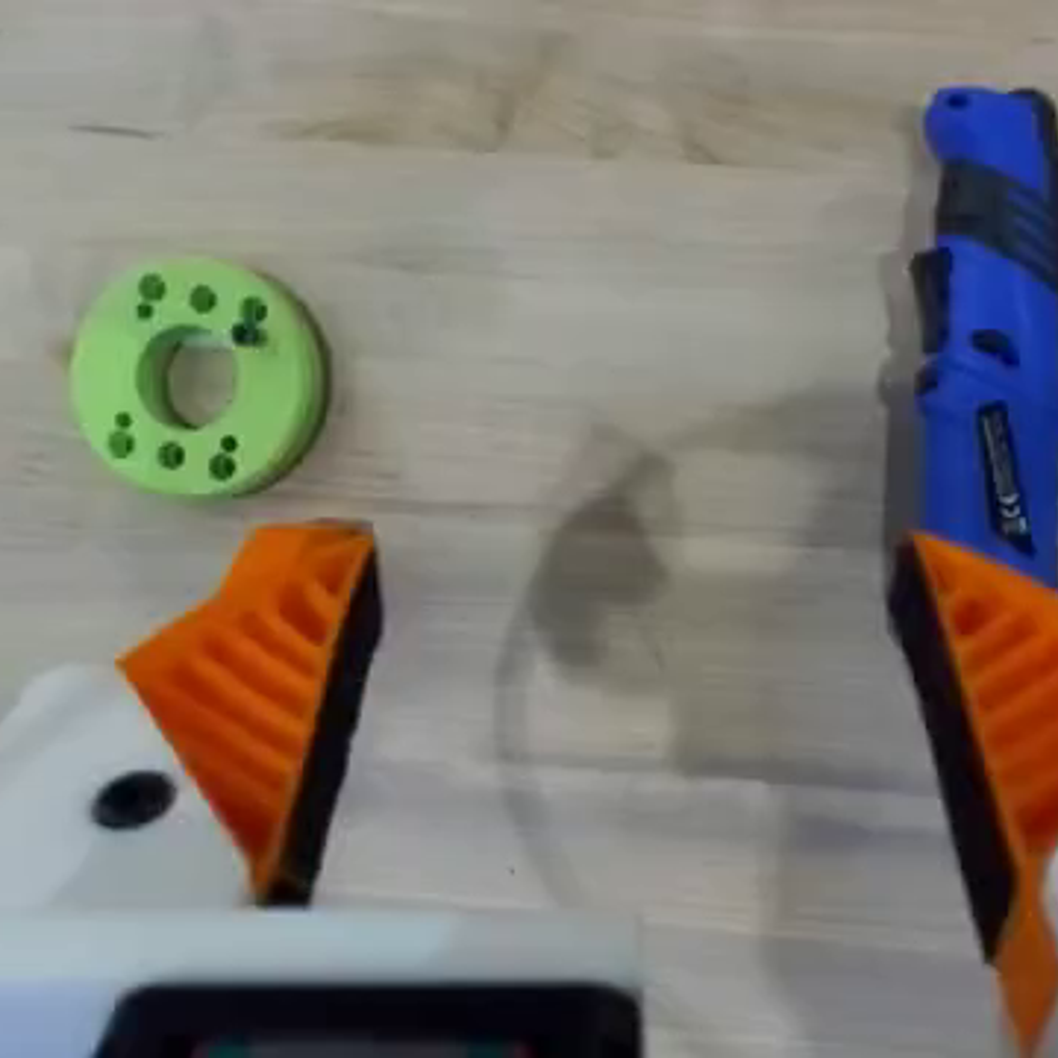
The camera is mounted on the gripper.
Would you say the green disc at 186,298 is wider than 20 cm? No
